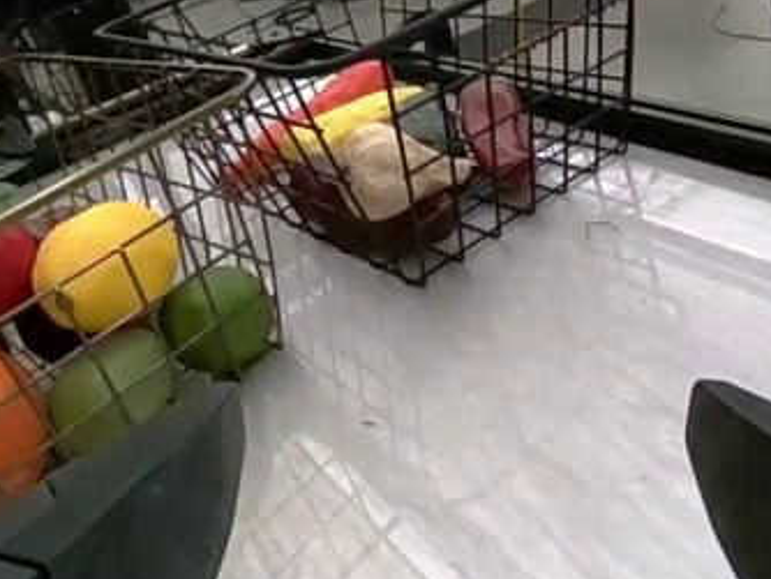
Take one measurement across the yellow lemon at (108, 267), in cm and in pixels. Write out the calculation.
Physical size ~ 4.6 cm
Endpoints: (81, 212), (130, 311)
Size in the image = sqrt((130 - 81)**2 + (311 - 212)**2) = 110 px
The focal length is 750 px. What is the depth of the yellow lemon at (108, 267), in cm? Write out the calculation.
Depth = focal length * physical size / size in the image = 750 * 4.6 / 110 = 31.4 cm
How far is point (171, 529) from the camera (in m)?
0.080
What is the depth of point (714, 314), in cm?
30.1
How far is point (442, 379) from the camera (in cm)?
30.8
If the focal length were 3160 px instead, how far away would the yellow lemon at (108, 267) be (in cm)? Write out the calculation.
Depth = focal length * physical size / size in the image = 3160 * 4.6 / 110 = 132.1 cm
